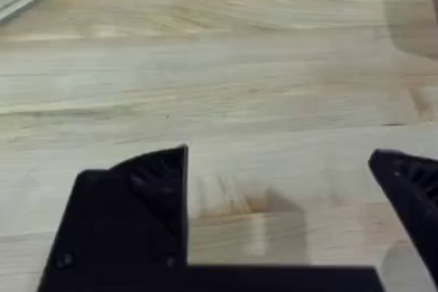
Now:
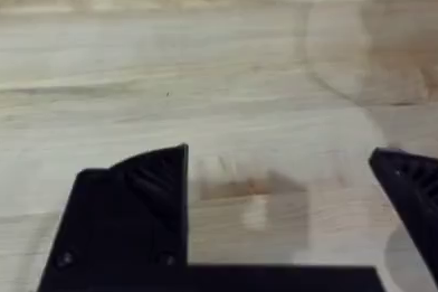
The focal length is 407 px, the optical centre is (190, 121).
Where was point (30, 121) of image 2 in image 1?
[36, 142]
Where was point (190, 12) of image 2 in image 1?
[189, 39]
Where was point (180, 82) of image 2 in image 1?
[180, 104]
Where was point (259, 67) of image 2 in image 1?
[256, 90]
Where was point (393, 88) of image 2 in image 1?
[385, 110]
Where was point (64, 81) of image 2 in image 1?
[69, 104]
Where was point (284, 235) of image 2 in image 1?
[282, 252]
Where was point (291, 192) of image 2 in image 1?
[288, 211]
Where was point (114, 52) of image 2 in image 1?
[117, 76]
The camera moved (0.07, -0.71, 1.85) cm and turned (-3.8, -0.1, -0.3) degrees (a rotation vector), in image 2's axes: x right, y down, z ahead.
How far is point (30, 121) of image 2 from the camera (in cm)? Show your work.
Same point in image 1: (36, 142)
Lens distortion: small
Corrected for the turn = (36, 142) rotated by (3.8, 0.1, 0.3) degrees = (37, 114)
Parallax in x = 37 - 30 = 7 px, too small to triangulate
Depth by eye ≈ 44.6 cm
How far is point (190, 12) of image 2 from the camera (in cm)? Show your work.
Same point in image 1: (189, 39)
Lens distortion: small
Corrected for the turn = (189, 39) rotated by (3.8, 0.1, 0.3) degrees = (190, 10)
Parallax in y = 10 - 12 = -2 px, too small to triangulate
Depth by eye ≈ 49.1 cm
